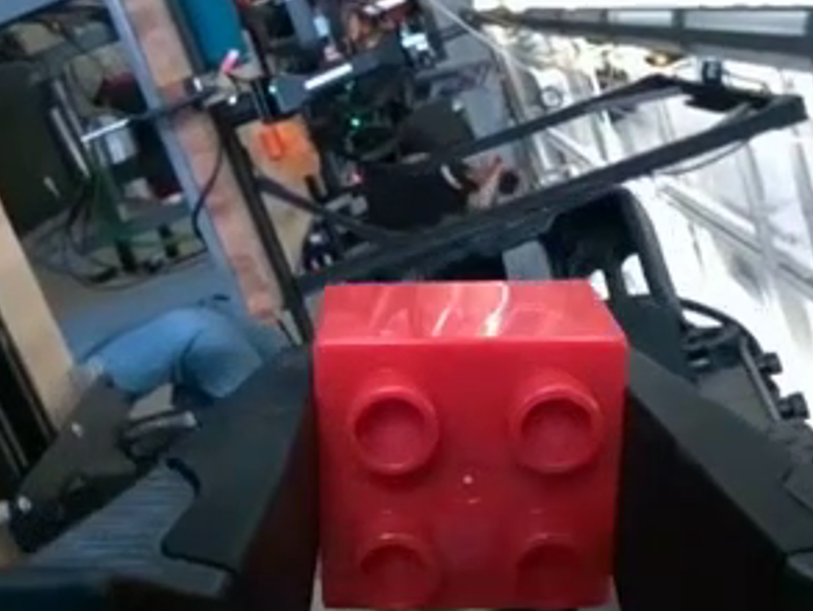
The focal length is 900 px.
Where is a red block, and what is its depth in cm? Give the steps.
Pixel: (470, 370)
Opposite edges: (468, 283), (474, 605)
Span in pixels = sqrt((474 - 468)**2 + (605 - 283)**2) = 322 px
Real span ~ 3.5 cm
Distance from the camera = focal length * real span / span in pixels = 900 * 3.5 / 322 = 9.8 cm
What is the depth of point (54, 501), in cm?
60.0
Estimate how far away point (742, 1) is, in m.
4.026
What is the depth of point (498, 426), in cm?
9.3
